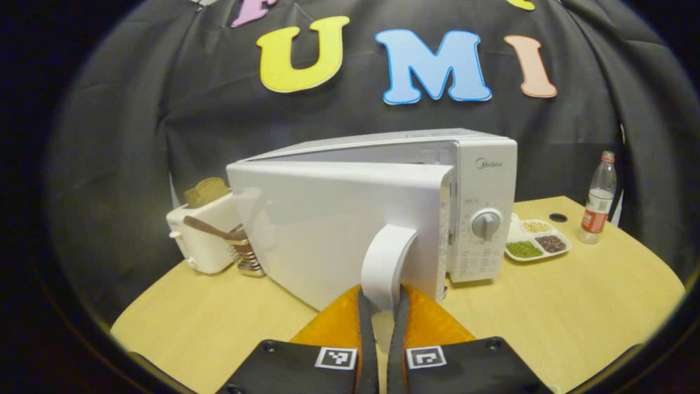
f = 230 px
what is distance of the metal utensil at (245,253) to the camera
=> Roughly 436 mm.
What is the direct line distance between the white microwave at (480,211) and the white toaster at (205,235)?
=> Roughly 537 mm.
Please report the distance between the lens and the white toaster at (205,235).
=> Roughly 429 mm.
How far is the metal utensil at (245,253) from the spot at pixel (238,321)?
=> Roughly 171 mm.
